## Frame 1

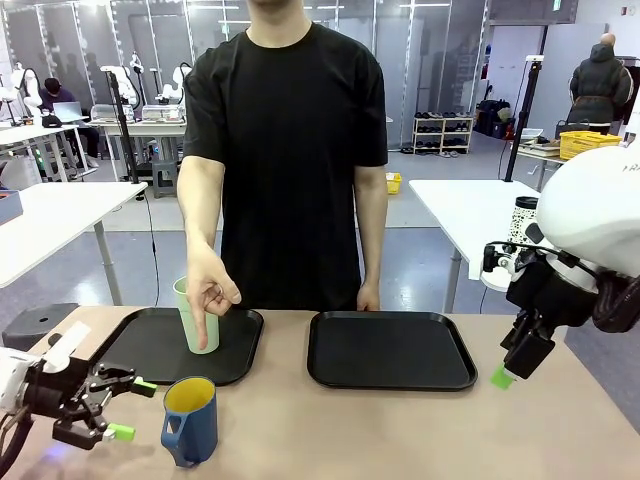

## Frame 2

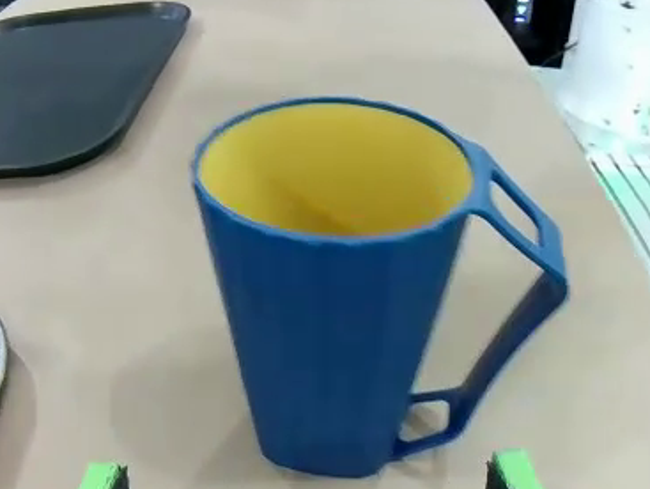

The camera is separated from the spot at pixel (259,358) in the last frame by 19cm.
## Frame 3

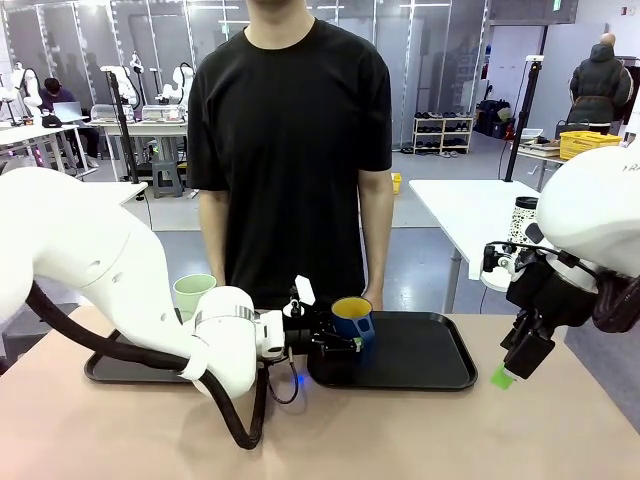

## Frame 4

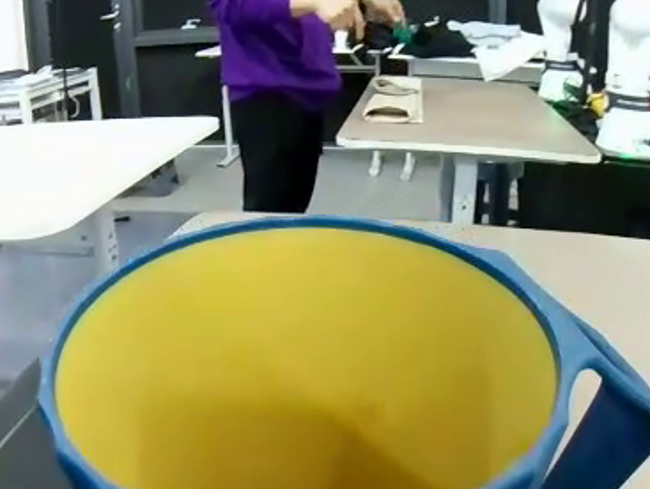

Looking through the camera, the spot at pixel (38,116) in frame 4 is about 333cm away.
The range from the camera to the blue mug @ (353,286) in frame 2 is 16cm.
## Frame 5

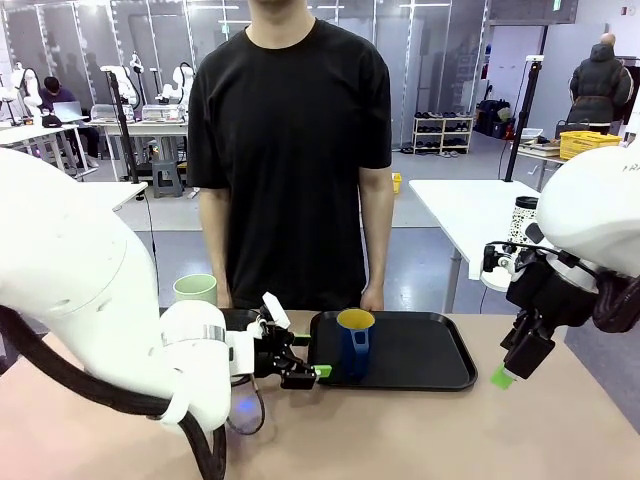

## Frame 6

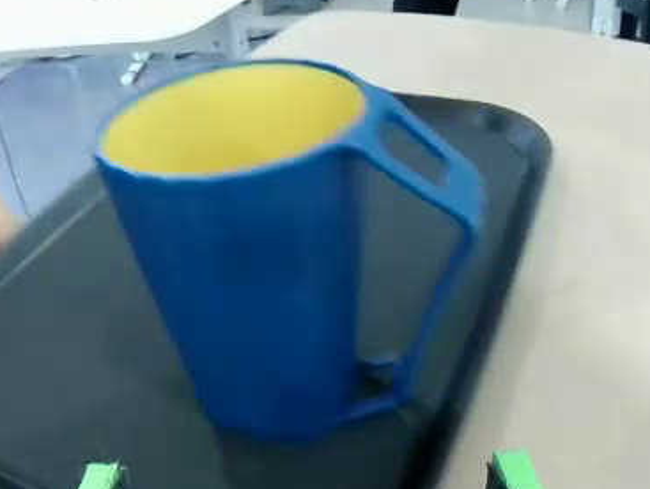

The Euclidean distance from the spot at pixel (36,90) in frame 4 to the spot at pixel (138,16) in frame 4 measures 136cm.
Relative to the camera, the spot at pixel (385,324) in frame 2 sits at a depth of 17cm.
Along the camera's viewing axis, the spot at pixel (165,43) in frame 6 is 79cm out.
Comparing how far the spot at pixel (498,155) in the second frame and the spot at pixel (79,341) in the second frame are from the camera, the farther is the spot at pixel (498,155) in the second frame.
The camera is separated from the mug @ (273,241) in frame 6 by 17cm.
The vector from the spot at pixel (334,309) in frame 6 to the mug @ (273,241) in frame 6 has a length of 4cm.
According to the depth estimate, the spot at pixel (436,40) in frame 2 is 59cm from the camera.
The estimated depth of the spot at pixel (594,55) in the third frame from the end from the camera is 204cm.
